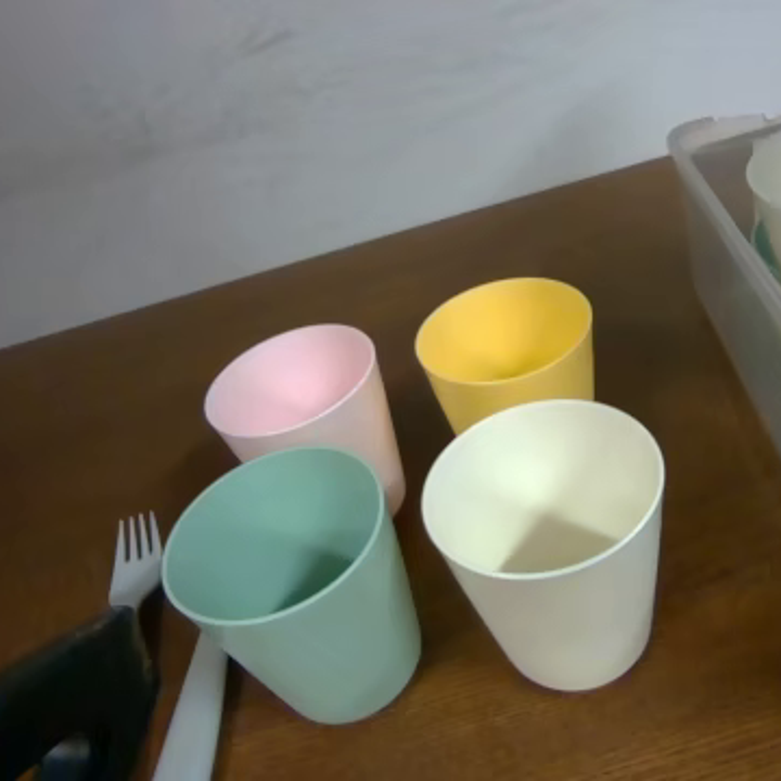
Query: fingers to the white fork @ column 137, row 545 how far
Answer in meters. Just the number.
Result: 0.332
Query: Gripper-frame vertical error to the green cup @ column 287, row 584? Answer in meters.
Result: down: 0.127
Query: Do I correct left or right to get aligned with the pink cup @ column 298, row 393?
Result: left
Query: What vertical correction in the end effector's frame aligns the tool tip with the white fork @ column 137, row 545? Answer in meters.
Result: down: 0.161
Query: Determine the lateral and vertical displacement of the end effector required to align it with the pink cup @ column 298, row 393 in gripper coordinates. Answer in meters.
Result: left: 0.096; down: 0.078
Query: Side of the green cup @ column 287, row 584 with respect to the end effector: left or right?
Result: left
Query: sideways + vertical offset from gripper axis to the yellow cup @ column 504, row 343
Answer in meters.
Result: right: 0.004; down: 0.055
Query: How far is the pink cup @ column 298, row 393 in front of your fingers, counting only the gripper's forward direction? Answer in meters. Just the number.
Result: 0.234
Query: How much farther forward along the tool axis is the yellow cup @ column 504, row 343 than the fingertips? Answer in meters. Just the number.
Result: 0.242
